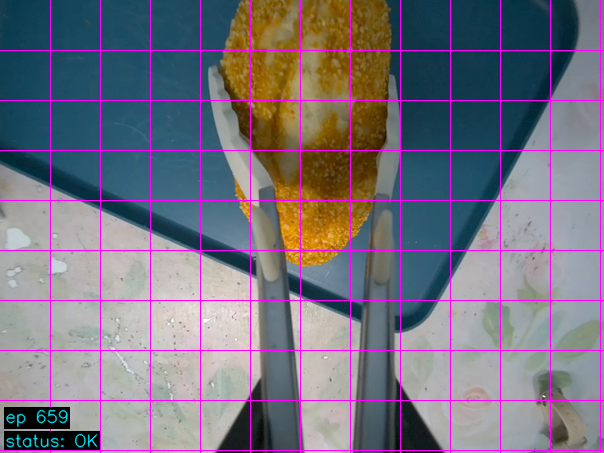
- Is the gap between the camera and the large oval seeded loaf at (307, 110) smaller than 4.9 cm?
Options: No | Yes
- No
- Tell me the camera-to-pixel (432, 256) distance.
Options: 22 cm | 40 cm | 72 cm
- 22 cm
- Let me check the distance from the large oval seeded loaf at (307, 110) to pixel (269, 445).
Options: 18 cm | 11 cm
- 11 cm
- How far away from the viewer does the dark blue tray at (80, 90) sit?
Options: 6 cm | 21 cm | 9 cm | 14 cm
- 21 cm
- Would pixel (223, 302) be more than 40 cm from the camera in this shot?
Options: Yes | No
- No
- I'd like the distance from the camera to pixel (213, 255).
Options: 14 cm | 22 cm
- 22 cm
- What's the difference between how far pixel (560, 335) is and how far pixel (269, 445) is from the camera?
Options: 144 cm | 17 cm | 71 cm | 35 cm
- 17 cm
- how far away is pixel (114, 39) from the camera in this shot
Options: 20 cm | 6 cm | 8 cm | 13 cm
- 20 cm
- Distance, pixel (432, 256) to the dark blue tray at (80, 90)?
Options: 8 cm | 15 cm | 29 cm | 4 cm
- 29 cm
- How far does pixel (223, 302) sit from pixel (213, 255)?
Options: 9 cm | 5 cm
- 5 cm
